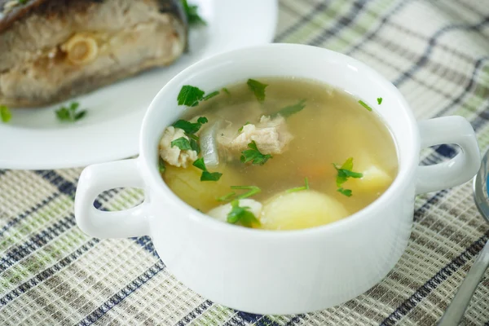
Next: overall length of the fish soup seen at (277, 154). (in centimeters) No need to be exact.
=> It's 10 cm long.
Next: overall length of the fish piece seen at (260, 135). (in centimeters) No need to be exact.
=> It's 3 cm long.
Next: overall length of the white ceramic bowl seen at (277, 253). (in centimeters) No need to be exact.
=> It's 16 cm long.
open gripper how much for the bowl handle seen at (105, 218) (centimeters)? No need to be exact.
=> Looks like 3 cm.
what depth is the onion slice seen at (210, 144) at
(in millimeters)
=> Roughly 388 mm.
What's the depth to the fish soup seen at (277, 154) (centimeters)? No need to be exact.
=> Close to 38 cm.
